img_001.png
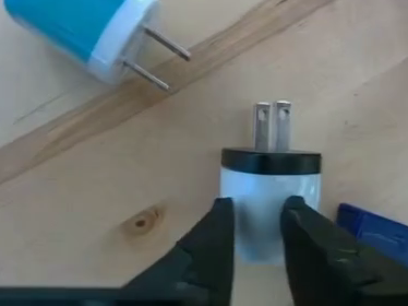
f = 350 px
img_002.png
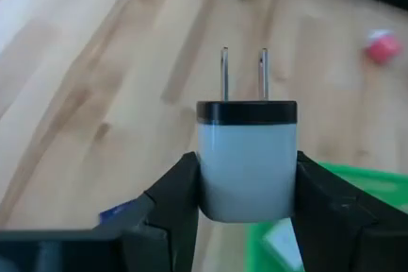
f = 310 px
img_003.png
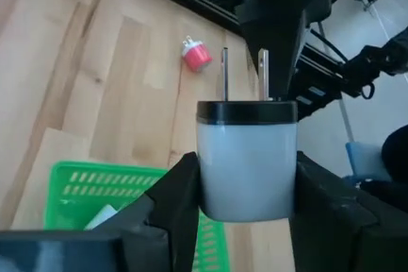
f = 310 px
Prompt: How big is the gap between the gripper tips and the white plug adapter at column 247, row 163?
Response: About 2.7 centimetres.

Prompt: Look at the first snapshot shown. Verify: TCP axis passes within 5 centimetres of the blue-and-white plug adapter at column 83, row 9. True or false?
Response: False.

